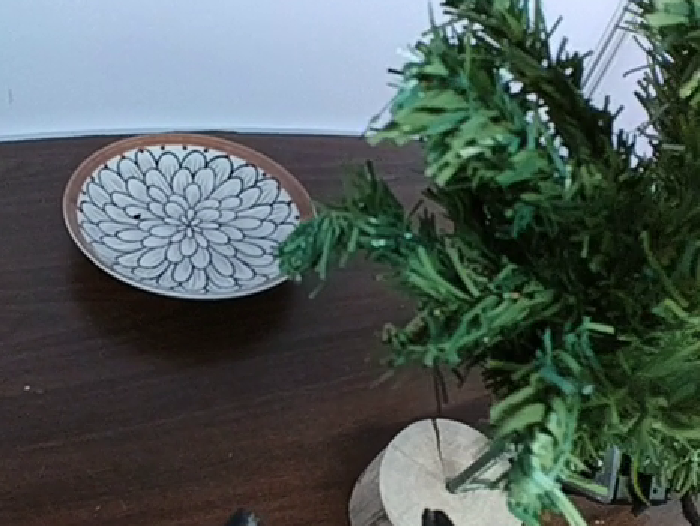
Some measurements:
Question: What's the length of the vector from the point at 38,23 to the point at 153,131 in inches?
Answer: Around 7.1 in.

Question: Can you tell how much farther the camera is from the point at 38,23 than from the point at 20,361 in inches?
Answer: Around 4.5 in.

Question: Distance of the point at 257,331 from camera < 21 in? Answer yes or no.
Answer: Yes.

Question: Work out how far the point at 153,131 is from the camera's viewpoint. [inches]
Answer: Around 20.5 in.

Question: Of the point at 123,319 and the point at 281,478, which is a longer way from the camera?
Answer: The point at 123,319.

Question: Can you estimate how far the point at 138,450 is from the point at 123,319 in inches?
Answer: Around 4.0 in.

